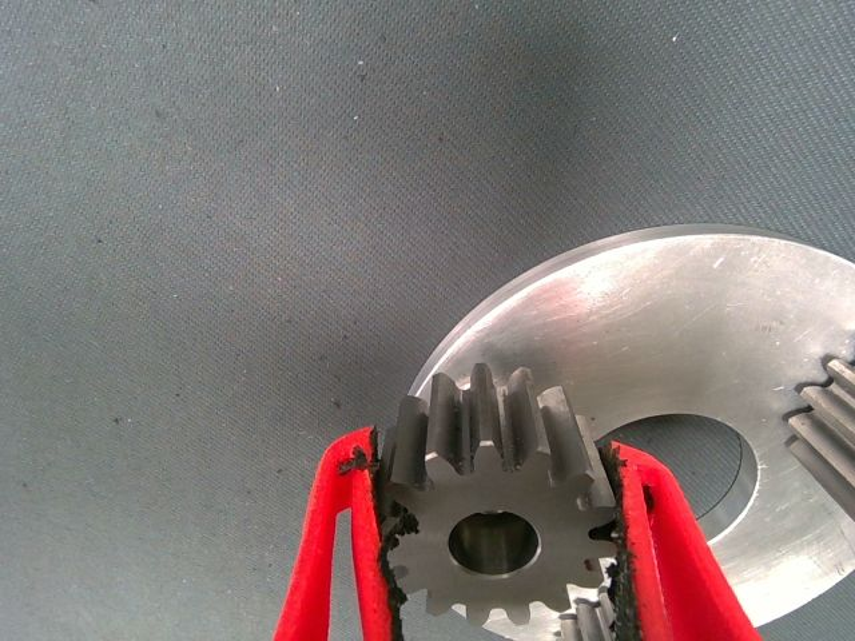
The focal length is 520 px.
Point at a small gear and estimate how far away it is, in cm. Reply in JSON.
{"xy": [497, 474], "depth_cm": 7.9}
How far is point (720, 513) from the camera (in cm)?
14.2
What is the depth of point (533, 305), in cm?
11.4
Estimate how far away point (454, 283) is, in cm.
11.6
